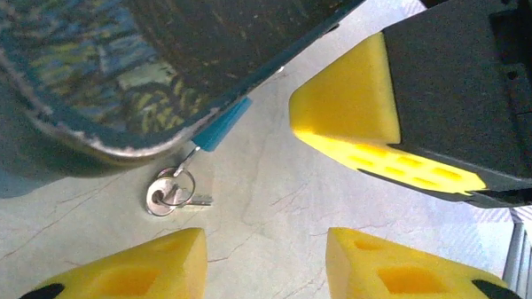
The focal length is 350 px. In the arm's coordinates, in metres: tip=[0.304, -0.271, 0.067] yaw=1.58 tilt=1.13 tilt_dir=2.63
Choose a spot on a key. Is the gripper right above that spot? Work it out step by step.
Key: pixel (171, 193)
Where the gripper would land: (164, 255)
Offset right in the picture ≈ 0.000 m
Offset up in the picture ≈ 0.022 m
Picture right, in the arm's axes = (cos(yaw), sin(yaw)) = (cos(1.58), sin(1.58)) = (-0.009, 1.000)
Picture up, in the arm's axes = (-sin(yaw), cos(yaw)) = (-1.000, -0.009)
Move = offset right × picture right + offset up × picture up = 0.000 × (-0.009, 1.000) + 0.022 × (-1.000, -0.009) = (-0.022, 0.000) m
Goal = tip + move = (0.304, -0.271) + (-0.022, 0.000) = (0.282, -0.271) m
Distance to move = √((-0.022)² + 0.000²) = 0.022 m
Lined up (within 0.02 m)? 0.022 ≥ 0.02, so no
